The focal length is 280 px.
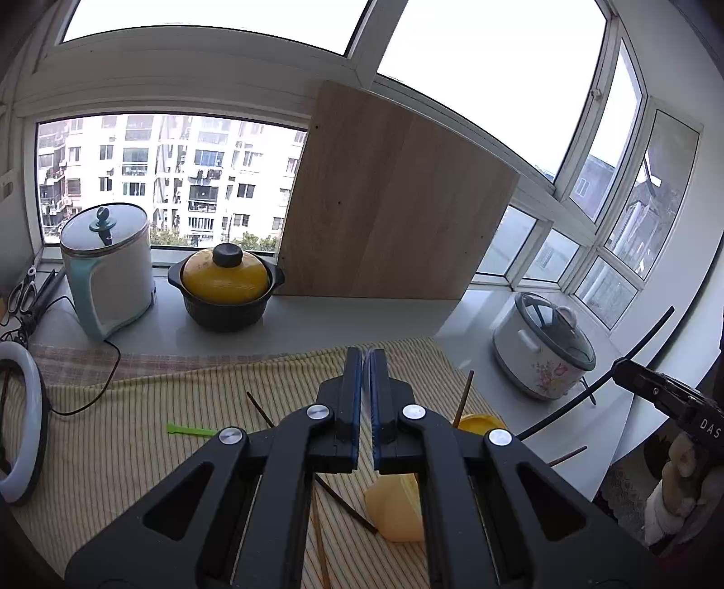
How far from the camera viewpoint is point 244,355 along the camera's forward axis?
39.7cm

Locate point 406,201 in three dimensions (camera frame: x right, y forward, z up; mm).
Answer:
(88, 538, 170)

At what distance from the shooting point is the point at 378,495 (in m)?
0.237

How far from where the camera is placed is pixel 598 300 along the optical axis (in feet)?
4.178

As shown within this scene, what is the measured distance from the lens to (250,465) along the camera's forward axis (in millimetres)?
61

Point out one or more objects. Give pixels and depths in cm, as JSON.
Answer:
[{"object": "fork", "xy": [189, 430], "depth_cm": 26.0}]

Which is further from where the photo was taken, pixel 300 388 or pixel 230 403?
pixel 300 388

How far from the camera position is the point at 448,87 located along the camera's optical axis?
50.7cm

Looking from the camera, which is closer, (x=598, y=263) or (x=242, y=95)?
(x=242, y=95)

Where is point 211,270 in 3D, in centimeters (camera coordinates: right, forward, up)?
(-22.9, 37.9, 2.4)

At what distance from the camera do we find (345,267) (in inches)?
22.57

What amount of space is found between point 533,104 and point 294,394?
38.69 inches

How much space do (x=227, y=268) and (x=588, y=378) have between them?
110.3 cm

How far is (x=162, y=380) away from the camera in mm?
292

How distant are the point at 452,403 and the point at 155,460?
0.468m

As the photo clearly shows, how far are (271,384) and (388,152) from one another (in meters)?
0.431

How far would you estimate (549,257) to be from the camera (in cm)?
118.3

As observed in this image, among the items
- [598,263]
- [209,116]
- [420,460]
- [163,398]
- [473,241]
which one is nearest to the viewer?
[420,460]
